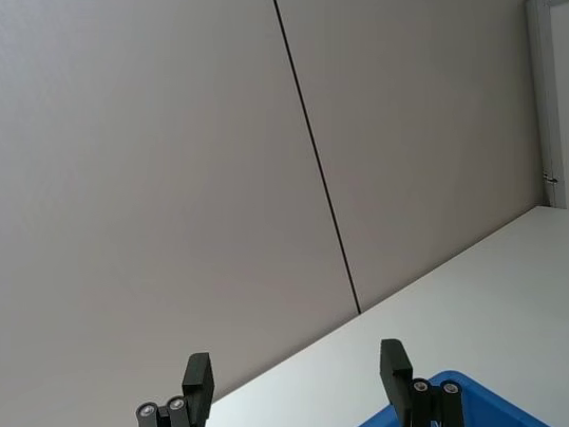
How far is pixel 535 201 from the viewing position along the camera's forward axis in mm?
774

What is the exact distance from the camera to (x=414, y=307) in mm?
584

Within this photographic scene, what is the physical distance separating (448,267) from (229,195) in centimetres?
37.7

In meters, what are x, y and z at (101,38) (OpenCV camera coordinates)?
(-0.184, -0.176, 0.417)

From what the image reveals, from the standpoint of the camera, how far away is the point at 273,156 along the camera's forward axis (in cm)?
52.0

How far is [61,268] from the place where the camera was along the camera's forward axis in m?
0.427

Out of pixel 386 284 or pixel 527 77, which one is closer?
pixel 386 284

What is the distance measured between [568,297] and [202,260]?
452 millimetres

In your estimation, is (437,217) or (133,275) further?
(437,217)

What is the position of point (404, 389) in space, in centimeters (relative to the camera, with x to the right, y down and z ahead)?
(4.6, 6.8, 15.9)

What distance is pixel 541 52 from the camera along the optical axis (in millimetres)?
667

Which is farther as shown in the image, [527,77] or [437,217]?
[527,77]

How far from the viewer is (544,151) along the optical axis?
2.401ft

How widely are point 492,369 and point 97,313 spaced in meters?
0.428

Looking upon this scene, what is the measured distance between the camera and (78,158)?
1.383ft

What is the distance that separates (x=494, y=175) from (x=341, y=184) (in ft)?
1.033

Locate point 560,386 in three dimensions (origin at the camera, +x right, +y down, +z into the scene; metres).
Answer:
(0.265, 0.166, 0.394)

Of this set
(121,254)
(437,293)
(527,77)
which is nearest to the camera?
(121,254)

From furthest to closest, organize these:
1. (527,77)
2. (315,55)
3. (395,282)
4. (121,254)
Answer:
1. (527,77)
2. (395,282)
3. (315,55)
4. (121,254)

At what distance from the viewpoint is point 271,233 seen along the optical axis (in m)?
0.533

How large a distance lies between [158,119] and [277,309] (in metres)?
0.279

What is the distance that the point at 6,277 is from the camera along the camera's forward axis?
40.4 centimetres

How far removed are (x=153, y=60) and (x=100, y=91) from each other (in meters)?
0.064
